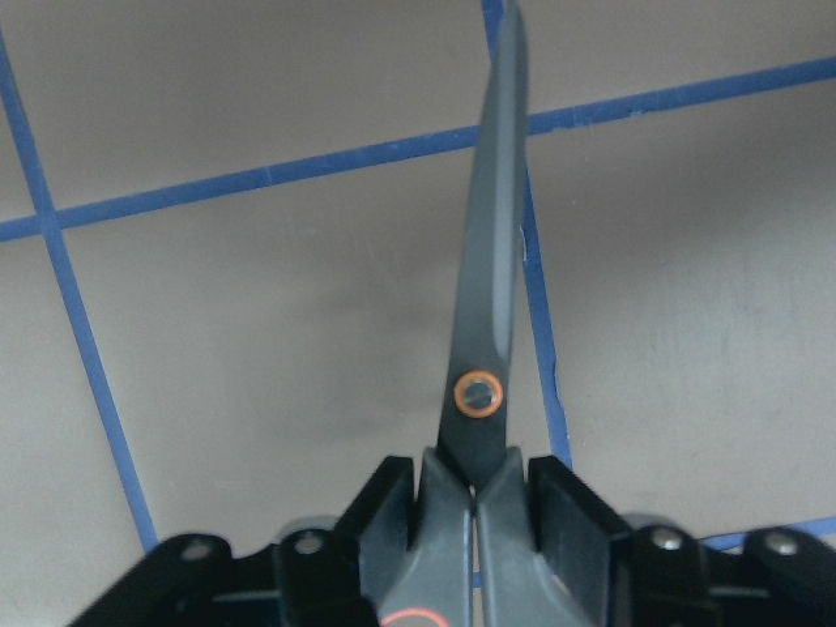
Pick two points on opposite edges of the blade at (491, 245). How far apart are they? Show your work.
True span ≈ 1.2 cm
Edges: (464, 243), (517, 247)
Apparent span = √((517 − 464)² + (247 − 243)²) = 53 px
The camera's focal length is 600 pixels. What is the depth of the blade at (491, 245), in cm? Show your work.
Depth = focal length × true span ÷ apparent span = 600 × 1.2 ÷ 53 = 13.6 cm
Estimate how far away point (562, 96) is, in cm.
29.3
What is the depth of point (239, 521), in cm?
33.9
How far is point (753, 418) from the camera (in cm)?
31.9
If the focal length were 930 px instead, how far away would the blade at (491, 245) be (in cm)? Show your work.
Depth = focal length × true span ÷ apparent span = 930 × 1.2 ÷ 53 = 21.1 cm
